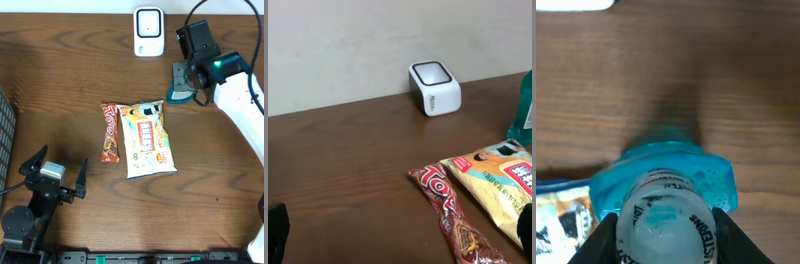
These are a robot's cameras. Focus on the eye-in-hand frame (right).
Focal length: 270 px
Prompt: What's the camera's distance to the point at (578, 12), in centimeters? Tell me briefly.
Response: Maybe 26.5 centimeters.

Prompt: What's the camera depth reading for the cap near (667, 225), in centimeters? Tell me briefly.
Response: The depth is 7.9 centimeters.

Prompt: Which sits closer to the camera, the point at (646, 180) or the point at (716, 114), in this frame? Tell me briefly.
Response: That would be the point at (646, 180).

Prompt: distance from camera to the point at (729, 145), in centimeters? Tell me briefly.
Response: Close to 26.1 centimeters.

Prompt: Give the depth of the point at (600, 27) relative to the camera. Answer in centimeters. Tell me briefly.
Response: It's about 26.5 centimeters away.

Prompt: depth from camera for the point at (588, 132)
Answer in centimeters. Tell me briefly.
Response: Estimated at 25.7 centimeters.

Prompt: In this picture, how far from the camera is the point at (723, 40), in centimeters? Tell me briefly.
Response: Depth: 26.9 centimeters.

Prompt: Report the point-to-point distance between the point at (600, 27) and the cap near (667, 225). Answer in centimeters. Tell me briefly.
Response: Approximately 23.7 centimeters.

